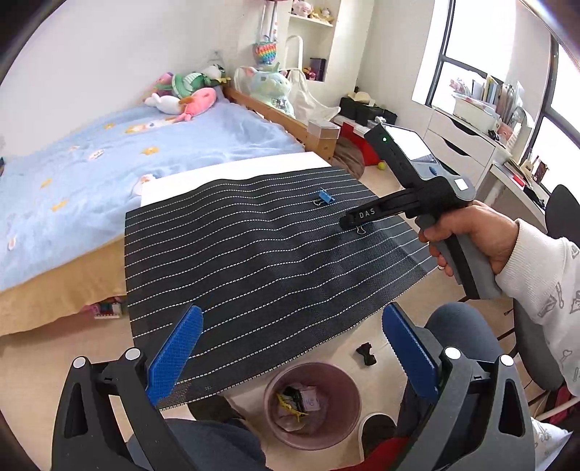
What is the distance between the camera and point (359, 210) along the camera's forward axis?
236 mm

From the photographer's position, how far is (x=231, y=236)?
0.278 meters

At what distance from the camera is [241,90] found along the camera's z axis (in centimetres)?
104.5

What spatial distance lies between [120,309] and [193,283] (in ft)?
2.154

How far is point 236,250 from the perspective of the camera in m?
0.264

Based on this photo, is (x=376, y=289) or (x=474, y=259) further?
(x=376, y=289)

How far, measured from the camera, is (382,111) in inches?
53.39

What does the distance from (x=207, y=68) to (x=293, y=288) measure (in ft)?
4.645

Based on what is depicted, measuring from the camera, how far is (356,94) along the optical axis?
1.430 metres

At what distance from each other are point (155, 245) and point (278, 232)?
0.553 ft

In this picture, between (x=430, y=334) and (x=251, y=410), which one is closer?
(x=430, y=334)

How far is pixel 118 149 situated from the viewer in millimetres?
617

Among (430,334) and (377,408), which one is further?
(377,408)

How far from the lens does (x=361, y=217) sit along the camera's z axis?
9.34 inches

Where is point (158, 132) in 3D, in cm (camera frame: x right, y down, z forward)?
(-56.7, -48.1, 73.5)

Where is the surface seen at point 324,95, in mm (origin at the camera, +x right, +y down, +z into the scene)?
(247, -1119, 1388)

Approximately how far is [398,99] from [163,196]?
1751 millimetres

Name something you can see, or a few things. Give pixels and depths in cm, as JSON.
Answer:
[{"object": "pink trash bin", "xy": [312, 406], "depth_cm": 49.4}]
